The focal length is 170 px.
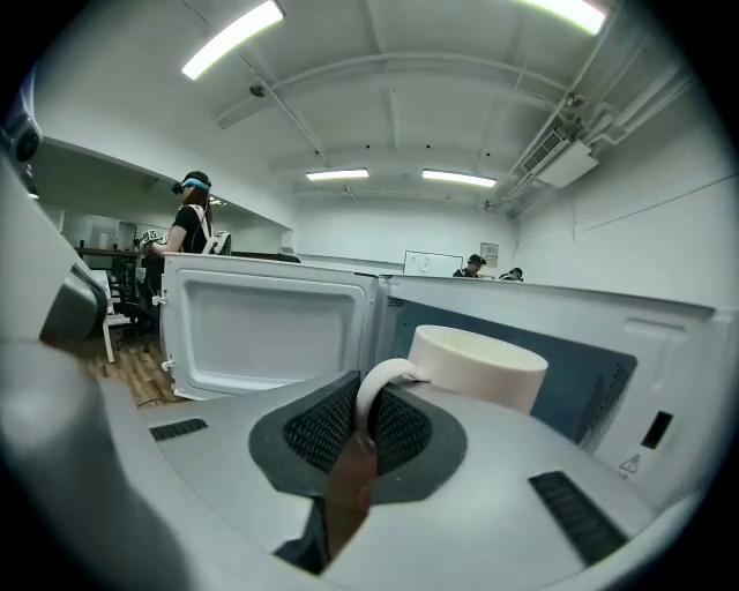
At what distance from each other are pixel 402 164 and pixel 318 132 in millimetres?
1664

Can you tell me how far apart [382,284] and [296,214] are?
17.137ft

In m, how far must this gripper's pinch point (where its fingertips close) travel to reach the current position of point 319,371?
0.199

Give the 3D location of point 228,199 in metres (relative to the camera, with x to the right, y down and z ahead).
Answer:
(-2.704, -1.782, 2.630)

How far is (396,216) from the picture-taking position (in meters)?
4.094

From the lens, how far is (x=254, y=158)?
9.282ft

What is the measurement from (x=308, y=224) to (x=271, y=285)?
16.414 ft

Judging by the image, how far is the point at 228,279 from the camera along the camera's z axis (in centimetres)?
20.6

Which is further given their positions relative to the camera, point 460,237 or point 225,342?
point 460,237

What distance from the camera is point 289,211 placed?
14.058 ft

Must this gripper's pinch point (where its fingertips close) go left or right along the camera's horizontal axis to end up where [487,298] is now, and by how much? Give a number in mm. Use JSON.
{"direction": "right", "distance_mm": 105}

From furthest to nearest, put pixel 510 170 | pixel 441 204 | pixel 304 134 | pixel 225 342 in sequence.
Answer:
pixel 441 204, pixel 304 134, pixel 510 170, pixel 225 342

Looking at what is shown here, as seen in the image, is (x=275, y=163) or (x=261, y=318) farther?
(x=275, y=163)

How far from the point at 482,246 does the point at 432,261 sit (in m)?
1.437

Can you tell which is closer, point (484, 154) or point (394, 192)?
point (484, 154)

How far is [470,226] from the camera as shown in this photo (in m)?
3.705

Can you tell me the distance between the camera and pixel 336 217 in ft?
14.550

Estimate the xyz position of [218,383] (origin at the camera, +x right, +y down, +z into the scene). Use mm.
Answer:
(-240, 151, 211)

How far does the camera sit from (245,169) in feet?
8.953

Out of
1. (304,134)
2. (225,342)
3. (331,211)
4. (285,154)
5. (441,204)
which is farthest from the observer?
(331,211)

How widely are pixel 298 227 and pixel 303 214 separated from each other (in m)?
0.425

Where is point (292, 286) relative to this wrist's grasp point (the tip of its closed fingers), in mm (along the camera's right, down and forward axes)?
(-99, -58, 130)

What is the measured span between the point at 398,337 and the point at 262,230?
18.703 feet

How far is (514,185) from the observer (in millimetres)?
2538

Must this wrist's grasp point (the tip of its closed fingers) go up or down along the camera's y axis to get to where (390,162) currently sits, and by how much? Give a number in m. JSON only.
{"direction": "up", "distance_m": 2.452}

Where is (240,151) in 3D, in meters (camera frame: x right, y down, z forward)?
(-2.528, -2.781, 2.468)

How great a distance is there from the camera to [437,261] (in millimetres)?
3512
